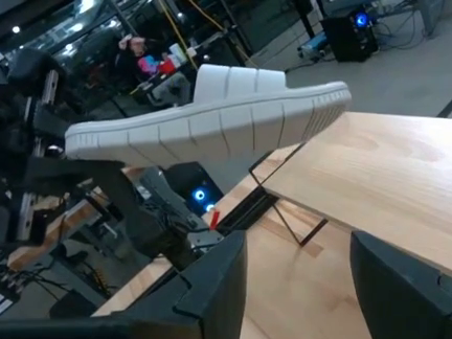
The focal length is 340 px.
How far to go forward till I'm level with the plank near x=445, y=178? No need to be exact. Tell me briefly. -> 24 centimetres from the fingertips.
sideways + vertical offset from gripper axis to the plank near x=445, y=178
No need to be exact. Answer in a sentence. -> The alignment correction needed for the plank near x=445, y=178 in the tool frame is 17 centimetres to the right and 6 centimetres down.
